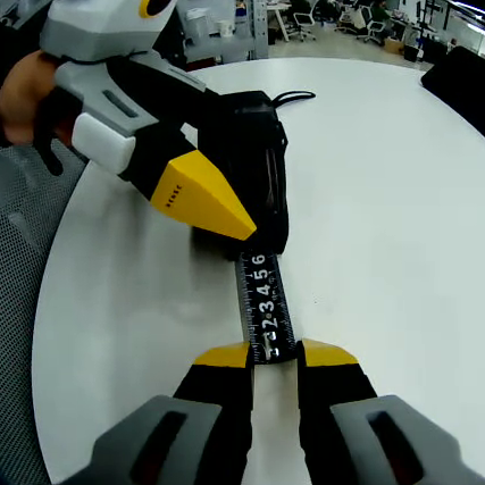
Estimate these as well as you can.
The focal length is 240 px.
From this vantage point, how far off is the tape measure located at (262,301)?
A. 25.7 cm
B. 12.3 cm
C. 53.6 cm
D. 5.9 cm
B
Can the hand, opened 4 cm, get around the tape measure located at (262,301)?
A. No
B. Yes
B
